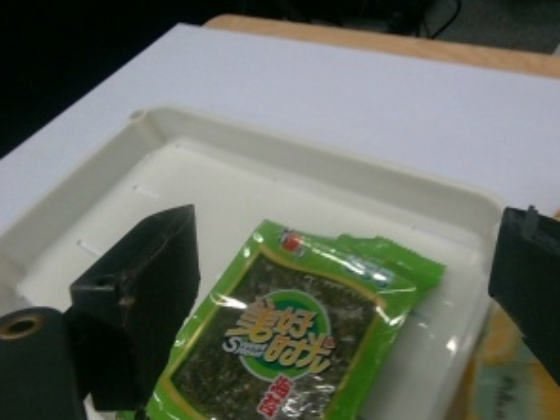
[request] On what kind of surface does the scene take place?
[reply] The scene takes place on a white tabletop with a wood-coloured edge.
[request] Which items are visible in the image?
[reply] Snack packets, a tray, a table and gripper fingers
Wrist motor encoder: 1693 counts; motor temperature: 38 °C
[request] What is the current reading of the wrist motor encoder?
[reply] 1693 counts
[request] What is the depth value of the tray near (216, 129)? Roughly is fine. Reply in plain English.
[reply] 34cm or so.
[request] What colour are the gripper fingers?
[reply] The gripper fingers are black.
